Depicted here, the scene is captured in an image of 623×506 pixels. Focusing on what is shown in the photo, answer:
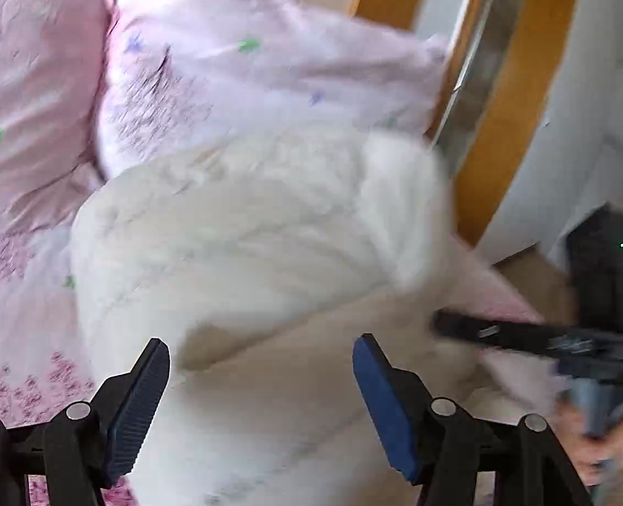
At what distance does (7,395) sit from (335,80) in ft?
1.468

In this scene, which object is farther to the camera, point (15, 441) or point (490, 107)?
point (490, 107)

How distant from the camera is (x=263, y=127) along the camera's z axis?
37.5 centimetres

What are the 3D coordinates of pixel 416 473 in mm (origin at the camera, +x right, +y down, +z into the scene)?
(25, 48, 60)

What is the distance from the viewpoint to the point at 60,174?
28.8cm

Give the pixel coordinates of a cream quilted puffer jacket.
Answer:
(265, 294)

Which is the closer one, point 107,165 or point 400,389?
point 400,389

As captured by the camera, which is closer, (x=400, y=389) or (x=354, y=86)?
(x=400, y=389)

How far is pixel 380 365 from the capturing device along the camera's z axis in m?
0.097

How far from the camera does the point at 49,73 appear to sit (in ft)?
0.759

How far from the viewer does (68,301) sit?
22.7 centimetres

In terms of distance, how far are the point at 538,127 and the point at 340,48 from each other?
1.447 meters

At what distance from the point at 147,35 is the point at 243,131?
15.8cm

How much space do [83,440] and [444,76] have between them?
643 mm

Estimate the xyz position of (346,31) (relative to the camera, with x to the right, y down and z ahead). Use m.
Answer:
(0.050, -0.257, 0.335)

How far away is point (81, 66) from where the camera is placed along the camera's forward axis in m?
0.261

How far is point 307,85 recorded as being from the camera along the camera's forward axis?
360 millimetres

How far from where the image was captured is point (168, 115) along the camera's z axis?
324 mm
